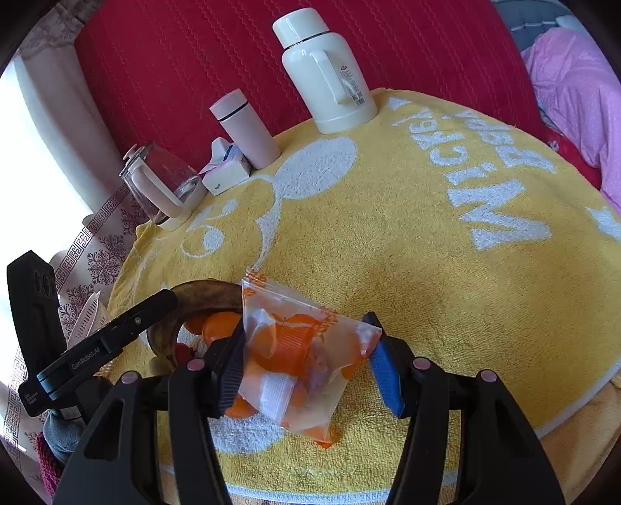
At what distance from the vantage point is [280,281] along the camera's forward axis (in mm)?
216

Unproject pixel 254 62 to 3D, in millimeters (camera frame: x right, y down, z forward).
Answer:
(-181, -644, 584)

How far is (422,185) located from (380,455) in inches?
8.76

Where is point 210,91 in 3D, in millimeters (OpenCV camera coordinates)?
(-345, -575, 638)

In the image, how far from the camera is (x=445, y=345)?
0.384 feet

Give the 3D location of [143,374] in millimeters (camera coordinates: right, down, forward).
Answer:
(-210, 150, 220)

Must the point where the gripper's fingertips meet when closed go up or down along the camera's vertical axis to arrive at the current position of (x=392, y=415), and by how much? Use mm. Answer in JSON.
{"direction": "down", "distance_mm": 52}

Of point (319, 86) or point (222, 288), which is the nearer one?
point (222, 288)

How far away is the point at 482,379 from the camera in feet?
0.198

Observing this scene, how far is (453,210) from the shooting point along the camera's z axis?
171 millimetres

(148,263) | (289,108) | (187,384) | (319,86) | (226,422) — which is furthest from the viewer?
(289,108)

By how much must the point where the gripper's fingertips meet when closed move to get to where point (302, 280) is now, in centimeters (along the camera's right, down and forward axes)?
(-0.7, -1.6, 7.7)

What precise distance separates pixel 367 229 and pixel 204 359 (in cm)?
16.9

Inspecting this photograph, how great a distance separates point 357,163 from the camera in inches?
11.11

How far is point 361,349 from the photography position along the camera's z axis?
96 mm

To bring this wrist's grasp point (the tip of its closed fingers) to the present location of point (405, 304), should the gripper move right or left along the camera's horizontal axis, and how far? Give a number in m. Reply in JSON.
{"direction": "right", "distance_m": 0.063}

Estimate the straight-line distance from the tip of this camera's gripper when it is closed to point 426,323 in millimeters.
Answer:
73

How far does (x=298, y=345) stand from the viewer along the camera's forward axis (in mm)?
91

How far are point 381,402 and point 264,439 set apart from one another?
8.1cm

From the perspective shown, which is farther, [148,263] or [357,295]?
[148,263]

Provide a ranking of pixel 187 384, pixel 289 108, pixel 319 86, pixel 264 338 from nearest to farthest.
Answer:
pixel 187 384 < pixel 264 338 < pixel 319 86 < pixel 289 108

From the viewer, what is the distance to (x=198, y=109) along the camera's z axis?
0.672 metres

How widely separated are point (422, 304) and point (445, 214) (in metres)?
0.083

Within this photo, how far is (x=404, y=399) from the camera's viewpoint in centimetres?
6.7

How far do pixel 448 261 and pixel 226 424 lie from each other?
20.3 centimetres

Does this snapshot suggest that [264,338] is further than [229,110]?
No

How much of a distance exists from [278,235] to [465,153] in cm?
23.2
